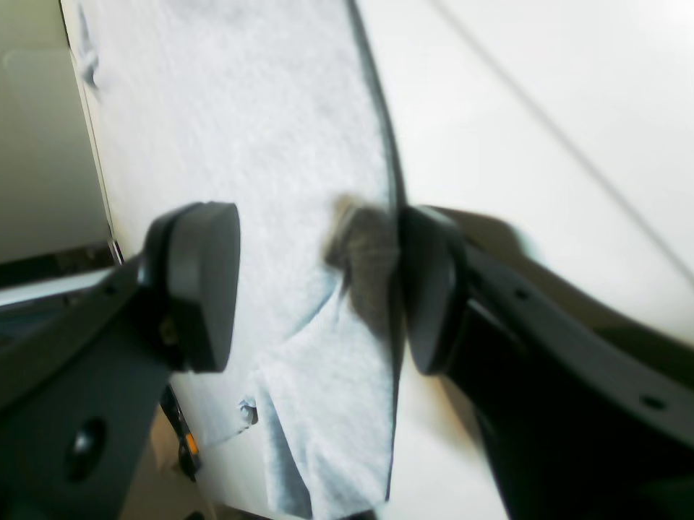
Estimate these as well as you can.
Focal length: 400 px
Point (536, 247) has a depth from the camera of 9 centimeters.
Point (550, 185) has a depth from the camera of 8 centimeters.
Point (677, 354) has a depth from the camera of 7 centimeters.
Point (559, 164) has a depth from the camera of 8 centimeters.
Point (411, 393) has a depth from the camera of 14 centimeters.
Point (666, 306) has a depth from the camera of 7 centimeters.
